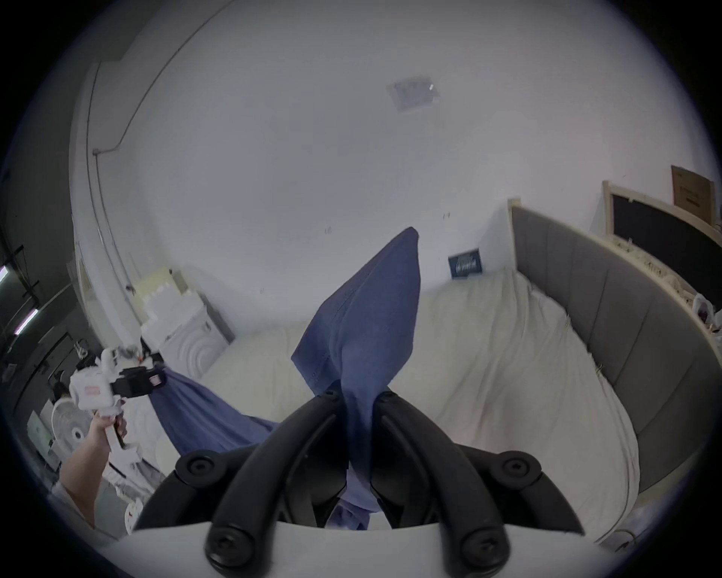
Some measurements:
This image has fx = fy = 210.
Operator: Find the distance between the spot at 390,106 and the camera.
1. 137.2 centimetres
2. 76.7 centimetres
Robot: 2.
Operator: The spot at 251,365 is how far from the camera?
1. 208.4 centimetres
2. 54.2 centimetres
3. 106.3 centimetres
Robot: 3.
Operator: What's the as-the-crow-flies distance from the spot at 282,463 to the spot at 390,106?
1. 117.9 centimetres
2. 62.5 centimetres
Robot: 1.
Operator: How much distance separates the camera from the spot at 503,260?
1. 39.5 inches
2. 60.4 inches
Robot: 1.
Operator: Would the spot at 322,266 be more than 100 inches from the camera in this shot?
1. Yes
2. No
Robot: 2.
